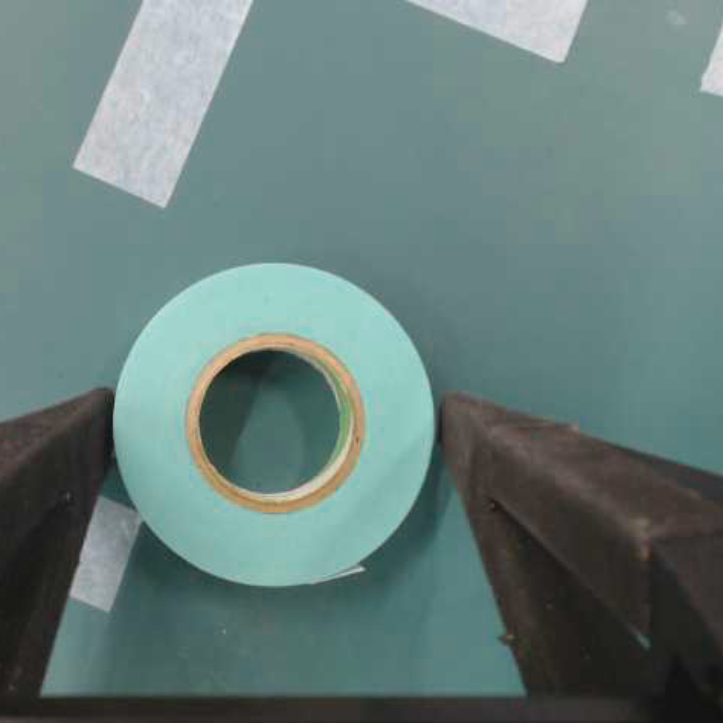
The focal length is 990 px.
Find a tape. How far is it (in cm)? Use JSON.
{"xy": [142, 133], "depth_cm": 17.8}
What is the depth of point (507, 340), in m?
0.18
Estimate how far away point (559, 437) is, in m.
0.12
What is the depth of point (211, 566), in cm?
16.6
